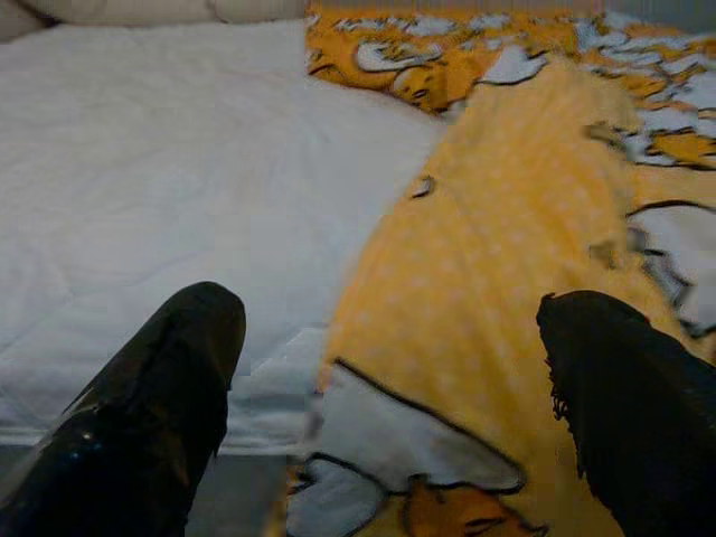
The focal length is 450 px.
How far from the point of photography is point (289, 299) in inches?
15.35

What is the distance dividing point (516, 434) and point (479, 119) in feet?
1.173

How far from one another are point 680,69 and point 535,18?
515 mm

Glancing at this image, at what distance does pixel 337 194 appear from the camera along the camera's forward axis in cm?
49.4

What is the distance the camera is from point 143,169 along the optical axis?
0.551 m

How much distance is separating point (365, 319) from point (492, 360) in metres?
0.103

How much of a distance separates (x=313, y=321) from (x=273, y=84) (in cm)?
57.0

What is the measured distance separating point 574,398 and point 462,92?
1.944ft

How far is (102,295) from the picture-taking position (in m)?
0.394

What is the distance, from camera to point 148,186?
519 millimetres

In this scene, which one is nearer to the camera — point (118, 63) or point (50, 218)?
point (50, 218)

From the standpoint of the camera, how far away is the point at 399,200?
17.47 inches

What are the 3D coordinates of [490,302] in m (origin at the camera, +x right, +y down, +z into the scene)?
(0.104, 0.030, 0.361)

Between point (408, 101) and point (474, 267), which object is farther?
point (408, 101)

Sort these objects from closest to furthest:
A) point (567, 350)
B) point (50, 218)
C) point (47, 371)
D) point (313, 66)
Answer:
point (567, 350) → point (47, 371) → point (50, 218) → point (313, 66)

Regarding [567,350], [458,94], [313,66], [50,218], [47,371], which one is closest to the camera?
[567,350]

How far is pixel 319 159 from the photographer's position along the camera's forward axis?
1.847 feet

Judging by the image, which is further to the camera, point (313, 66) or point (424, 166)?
point (313, 66)

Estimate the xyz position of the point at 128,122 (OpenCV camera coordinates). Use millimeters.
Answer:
(-340, -210, 671)

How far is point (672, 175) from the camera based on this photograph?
1.422 ft

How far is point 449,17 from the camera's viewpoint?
1220 millimetres

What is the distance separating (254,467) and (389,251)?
0.701ft

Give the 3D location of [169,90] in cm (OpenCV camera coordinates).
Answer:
(-32.7, -30.3, 78.9)
